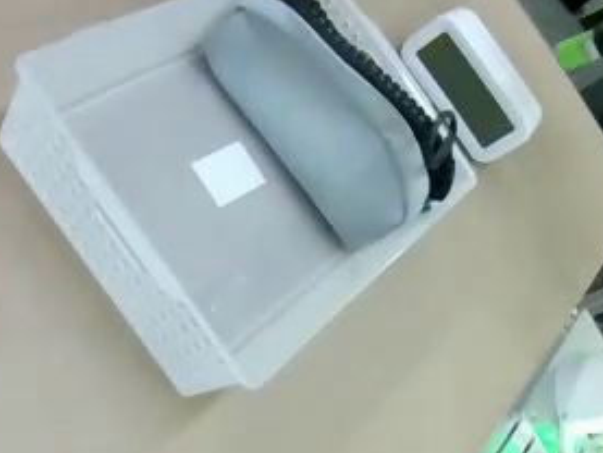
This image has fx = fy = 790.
The distance between the lens and the surface at 51,447 is 39.2 centimetres.
In the comparison between the surface at 127,366 and the surface at 349,86, the closer to the camera is the surface at 127,366.
Between the surface at 294,116 and the surface at 20,288, the one lying at greater depth is the surface at 294,116.
Taking depth into account, the surface at 294,116 and the surface at 127,366 are 20.9 centimetres apart.
Seen from the camera, of the surface at 212,277 and the surface at 20,371 the further one is the surface at 212,277.
The direct distance between the surface at 349,86 and the surface at 20,288 works out to 24.8 centimetres.
